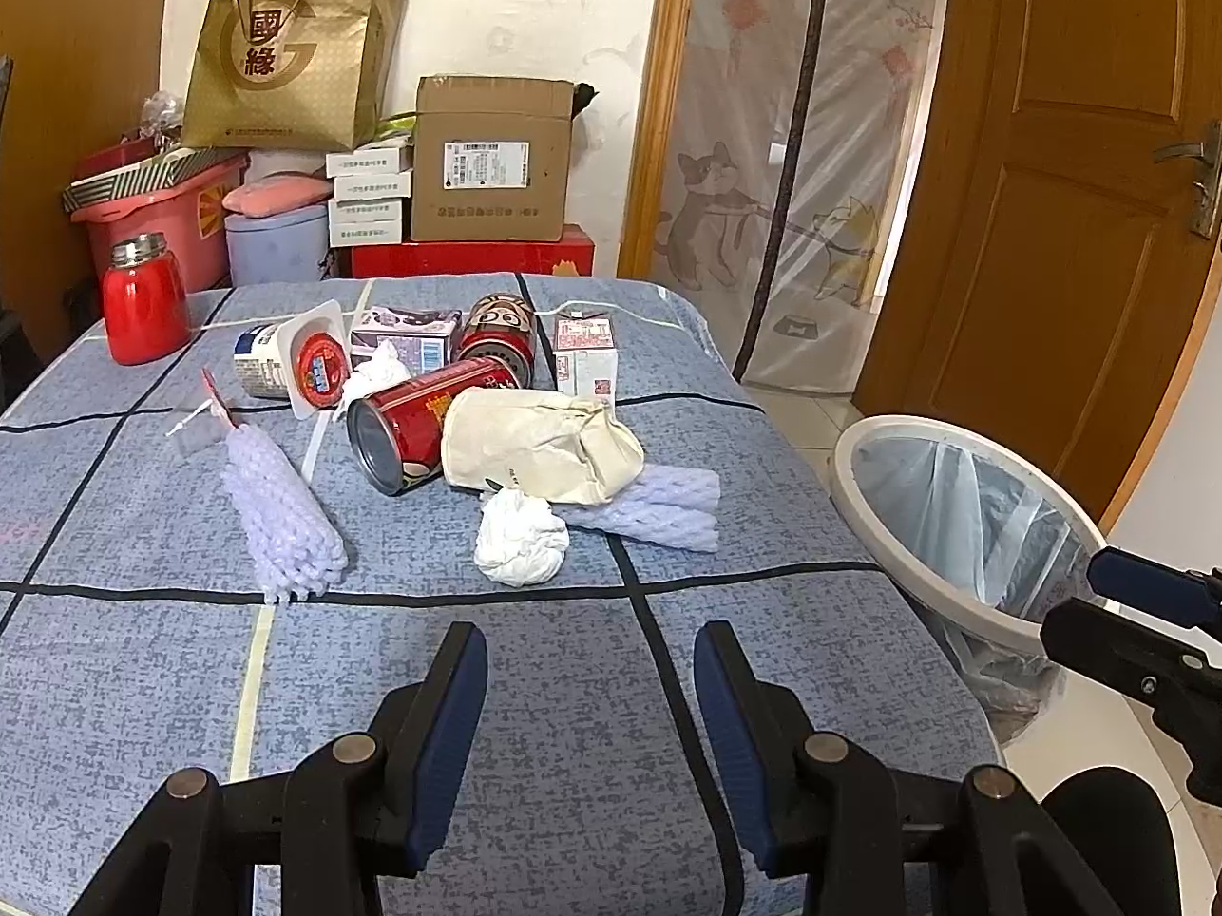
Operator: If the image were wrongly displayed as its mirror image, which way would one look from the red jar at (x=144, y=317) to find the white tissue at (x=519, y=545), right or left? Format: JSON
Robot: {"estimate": "left"}
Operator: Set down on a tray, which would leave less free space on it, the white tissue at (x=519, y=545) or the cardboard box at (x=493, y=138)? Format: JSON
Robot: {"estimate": "the cardboard box"}
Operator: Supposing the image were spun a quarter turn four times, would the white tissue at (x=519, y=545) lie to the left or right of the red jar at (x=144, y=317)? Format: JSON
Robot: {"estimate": "right"}
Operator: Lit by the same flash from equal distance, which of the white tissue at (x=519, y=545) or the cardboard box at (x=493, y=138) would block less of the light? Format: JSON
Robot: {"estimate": "the white tissue"}
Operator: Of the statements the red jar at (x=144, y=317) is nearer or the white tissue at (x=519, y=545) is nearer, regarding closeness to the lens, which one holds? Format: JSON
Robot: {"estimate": "the white tissue is nearer"}
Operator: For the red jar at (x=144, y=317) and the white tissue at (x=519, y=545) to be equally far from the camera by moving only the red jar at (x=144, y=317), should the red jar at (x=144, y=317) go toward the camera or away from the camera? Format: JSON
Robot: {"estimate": "toward the camera"}
